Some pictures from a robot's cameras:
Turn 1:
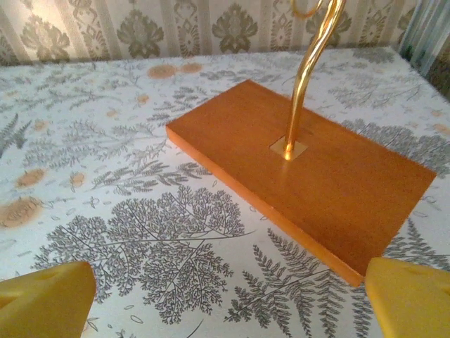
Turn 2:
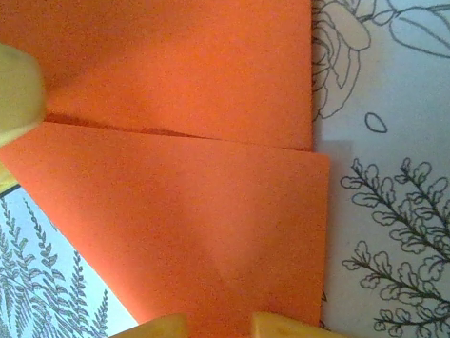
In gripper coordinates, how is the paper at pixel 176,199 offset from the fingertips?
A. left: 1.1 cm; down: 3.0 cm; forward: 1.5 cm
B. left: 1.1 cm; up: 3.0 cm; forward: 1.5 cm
B
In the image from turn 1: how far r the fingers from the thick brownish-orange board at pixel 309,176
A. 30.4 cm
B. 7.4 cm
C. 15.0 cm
C
